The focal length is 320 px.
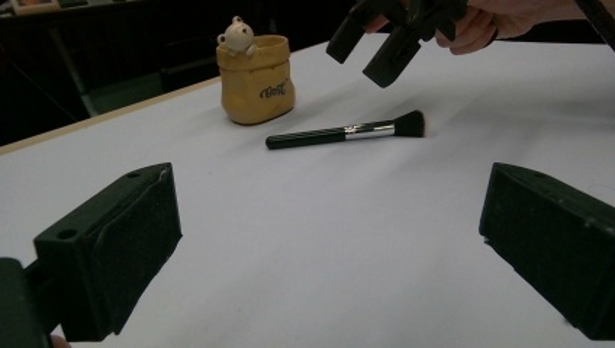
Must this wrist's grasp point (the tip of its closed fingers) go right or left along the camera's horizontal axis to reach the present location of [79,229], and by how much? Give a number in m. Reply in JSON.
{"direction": "left", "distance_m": 0.055}

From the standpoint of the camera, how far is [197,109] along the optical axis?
40.2 cm

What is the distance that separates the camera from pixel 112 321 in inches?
2.59

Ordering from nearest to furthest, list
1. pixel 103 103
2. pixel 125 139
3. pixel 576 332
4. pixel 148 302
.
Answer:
pixel 576 332
pixel 148 302
pixel 125 139
pixel 103 103

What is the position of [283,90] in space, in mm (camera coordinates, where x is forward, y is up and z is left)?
(346, 92, 26)

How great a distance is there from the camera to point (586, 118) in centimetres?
29.4

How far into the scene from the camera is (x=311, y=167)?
265 mm

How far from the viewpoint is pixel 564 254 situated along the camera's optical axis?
67 millimetres

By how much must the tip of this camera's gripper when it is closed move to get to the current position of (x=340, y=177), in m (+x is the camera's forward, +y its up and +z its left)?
(0.137, -0.001, -0.016)

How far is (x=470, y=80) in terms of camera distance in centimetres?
40.4

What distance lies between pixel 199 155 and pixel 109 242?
0.244 metres

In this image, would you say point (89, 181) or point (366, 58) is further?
point (366, 58)

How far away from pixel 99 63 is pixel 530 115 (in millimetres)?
1760

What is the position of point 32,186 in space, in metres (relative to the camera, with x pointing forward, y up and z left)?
(0.278, -0.011, 0.245)

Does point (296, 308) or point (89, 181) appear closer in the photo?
point (296, 308)

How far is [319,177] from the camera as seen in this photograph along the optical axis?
9.87 inches

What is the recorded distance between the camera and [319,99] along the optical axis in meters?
0.393

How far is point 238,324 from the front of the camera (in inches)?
6.01

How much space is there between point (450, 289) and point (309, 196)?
11.0 cm

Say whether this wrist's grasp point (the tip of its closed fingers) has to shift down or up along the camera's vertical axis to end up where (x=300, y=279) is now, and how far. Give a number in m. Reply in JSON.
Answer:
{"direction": "down", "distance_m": 0.055}

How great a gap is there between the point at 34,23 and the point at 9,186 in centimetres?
135.1

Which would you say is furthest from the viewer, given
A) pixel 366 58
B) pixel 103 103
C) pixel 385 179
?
pixel 103 103

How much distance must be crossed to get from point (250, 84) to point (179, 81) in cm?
108.1

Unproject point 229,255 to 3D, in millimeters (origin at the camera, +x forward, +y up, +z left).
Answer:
(190, -49, 47)

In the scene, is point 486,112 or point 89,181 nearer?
point 89,181

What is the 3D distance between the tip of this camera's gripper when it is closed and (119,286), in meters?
0.071

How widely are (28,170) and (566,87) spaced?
1.906ft
